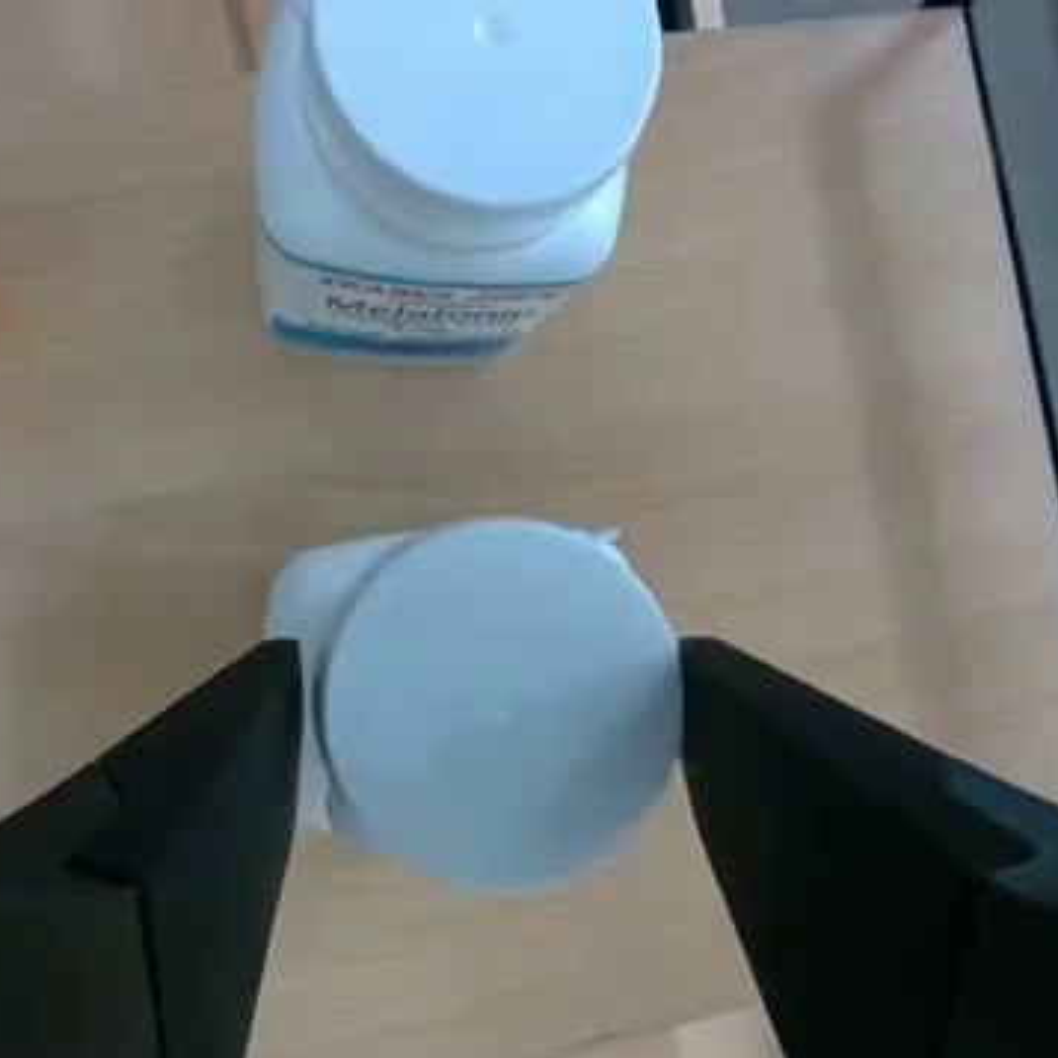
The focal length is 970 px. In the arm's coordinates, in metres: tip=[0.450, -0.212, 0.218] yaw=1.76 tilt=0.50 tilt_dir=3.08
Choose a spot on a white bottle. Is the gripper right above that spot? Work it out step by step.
White bottle: at (490, 706)
Going straight down, the gripper lands at: (514, 702)
Gap right in the image ≈ -0.005 m
Gap up in the image ≈ 0.000 m
Image right, in the arm's axes = (cos(yaw), sin(yaw)) = (cos(1.76), sin(1.76)) = (-0.188, 0.982)
Image up, in the arm's axes = (-sin(yaw), cos(yaw)) = (-0.982, -0.188)
Move = gap right × image right + gap up × image up = -0.005 × (-0.188, 0.982) + 0.000 × (-0.982, -0.188) = (0.001, -0.005) m
New position = tip + move = (0.450, -0.212) + (0.001, -0.005) = (0.451, -0.217) m
Distance to move = √(0.001² + (-0.005)²) = 0.005 m
Lined up (within 0.02 m)? 0.005 < 0.02, so yes
